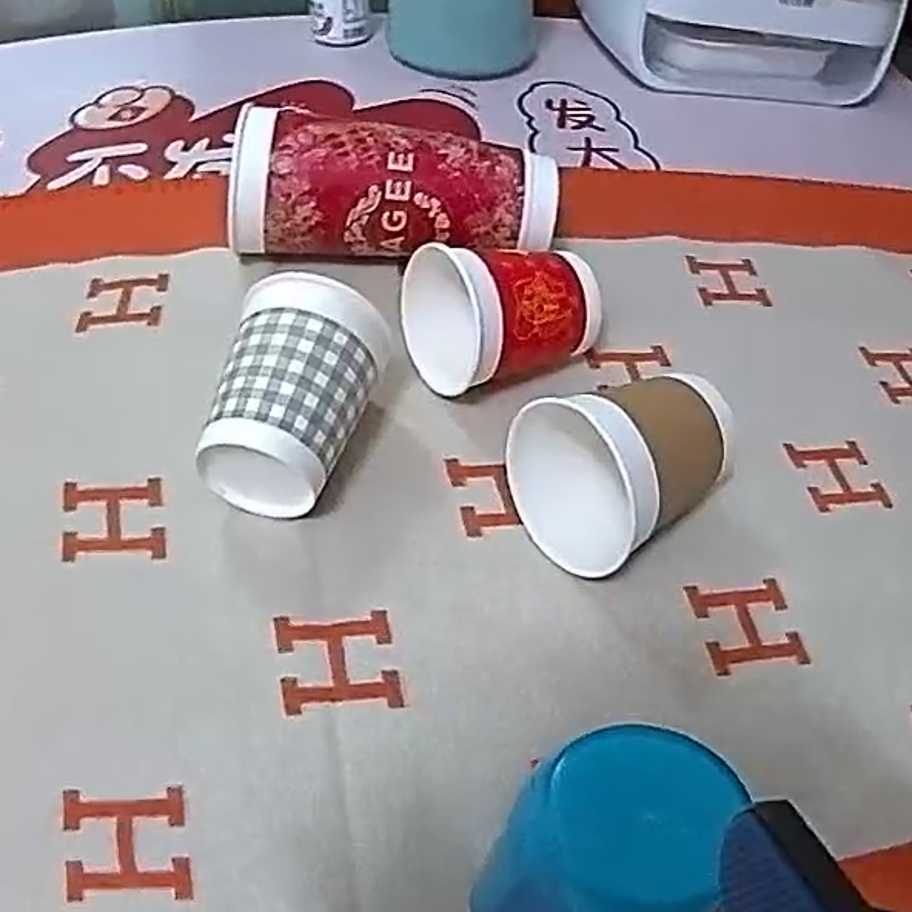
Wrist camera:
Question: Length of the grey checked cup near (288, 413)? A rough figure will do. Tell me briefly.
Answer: 10 cm, roughly.

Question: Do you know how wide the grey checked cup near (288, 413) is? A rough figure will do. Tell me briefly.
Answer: Around 6 cm, I'd say.

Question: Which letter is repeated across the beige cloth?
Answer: The letter H is repeated across the cloth.

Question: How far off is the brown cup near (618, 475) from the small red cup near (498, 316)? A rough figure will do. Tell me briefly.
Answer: I'd say 10 cm.

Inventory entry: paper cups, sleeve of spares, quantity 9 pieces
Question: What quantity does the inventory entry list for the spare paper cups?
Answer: 9 pieces

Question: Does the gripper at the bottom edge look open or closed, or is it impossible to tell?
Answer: Can't tell from this view

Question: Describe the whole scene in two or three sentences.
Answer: Several paper cups lie on their sides on a beige cloth with orange letters and an orange border. A blue object with a dark part beside it shows at the bottom edge. Behind the cloth is a pale surface with red cartoon artwork and Chinese characters, with a white appliance and a teal container at the back.

